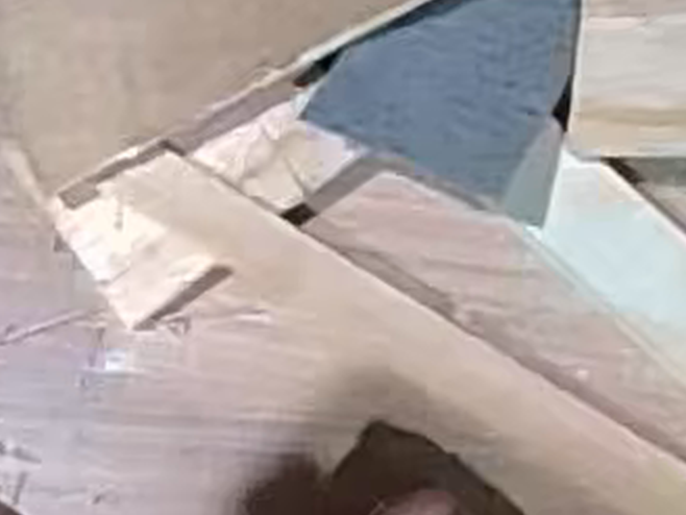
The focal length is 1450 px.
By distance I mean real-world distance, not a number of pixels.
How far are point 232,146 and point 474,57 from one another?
8.3cm

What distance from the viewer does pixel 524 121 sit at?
1.505 ft

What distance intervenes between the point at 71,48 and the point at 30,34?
0.66 inches

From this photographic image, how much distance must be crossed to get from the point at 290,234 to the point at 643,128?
11.7 centimetres

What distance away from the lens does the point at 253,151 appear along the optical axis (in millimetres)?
469

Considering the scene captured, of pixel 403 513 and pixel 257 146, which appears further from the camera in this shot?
pixel 257 146

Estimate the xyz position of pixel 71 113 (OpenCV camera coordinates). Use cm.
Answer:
(-8.8, -4.7, 47.5)

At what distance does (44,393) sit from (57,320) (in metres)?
0.024

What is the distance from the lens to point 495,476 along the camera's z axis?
17.43 inches

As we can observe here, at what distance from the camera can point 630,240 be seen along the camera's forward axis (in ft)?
1.483

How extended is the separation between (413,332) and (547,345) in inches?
1.66

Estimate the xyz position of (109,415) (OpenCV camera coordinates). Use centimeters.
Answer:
(-7.3, 5.0, 45.9)

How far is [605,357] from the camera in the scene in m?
0.448

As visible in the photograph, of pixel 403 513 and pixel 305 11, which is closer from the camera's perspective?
pixel 403 513

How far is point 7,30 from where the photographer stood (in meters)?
0.490

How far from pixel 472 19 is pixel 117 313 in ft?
0.488

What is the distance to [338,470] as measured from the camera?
0.448 meters

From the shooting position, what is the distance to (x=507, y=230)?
1.506 feet

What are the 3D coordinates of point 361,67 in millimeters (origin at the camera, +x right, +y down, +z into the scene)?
(6, -61, 468)

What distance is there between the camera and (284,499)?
17.50 inches
